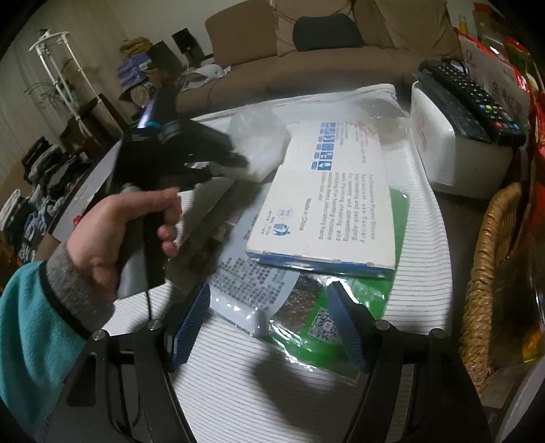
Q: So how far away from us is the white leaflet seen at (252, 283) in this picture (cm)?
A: 19.7 centimeters
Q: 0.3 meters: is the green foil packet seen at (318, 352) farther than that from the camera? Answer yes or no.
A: No
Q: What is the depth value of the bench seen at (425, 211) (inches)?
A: 7.3 inches
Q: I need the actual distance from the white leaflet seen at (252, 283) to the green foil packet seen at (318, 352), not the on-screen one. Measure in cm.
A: 9.1 centimeters
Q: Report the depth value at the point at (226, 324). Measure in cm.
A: 18.9 centimeters
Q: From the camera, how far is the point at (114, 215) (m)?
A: 0.119 meters
